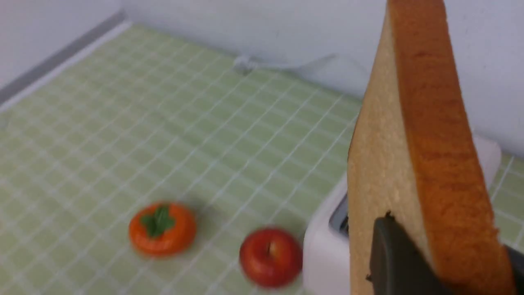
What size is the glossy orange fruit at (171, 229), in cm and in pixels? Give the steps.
True size: about 9.1 cm
Endpoints: (128, 229), (195, 229)
Size in the image = 195 - 128 = 67 px
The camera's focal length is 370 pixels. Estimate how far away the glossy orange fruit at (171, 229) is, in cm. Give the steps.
Distance = focal length * true size / size in the image = 370 * 9.1 / 67 = 50.3 cm
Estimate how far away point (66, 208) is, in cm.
63.2
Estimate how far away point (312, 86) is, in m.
0.73
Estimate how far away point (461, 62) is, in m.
0.52
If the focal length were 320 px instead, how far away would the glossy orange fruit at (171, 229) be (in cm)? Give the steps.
Distance = focal length * true size / size in the image = 320 * 9.1 / 67 = 43.5 cm
